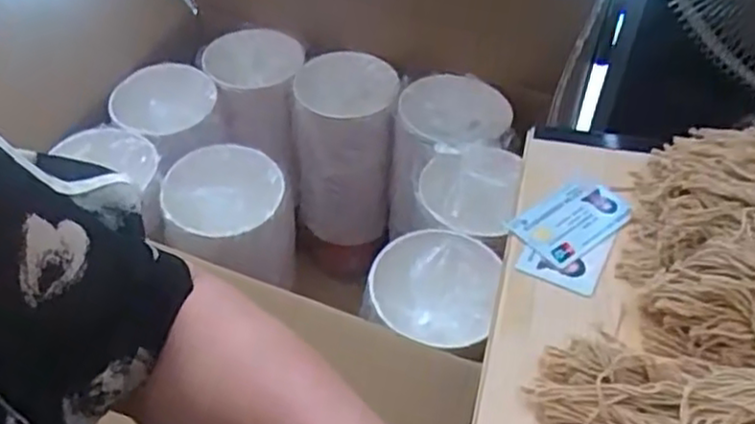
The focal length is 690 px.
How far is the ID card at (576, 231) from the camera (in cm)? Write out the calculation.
Edges: (530, 248), (617, 193)
Actual span: about 7.8 cm
Span in the image = sqrt((617 - 530)^2 + (248 - 193)^2) = 103 px
Depth = focal length * actual span / span in the image = 690 * 7.8 / 103 = 52.3 cm
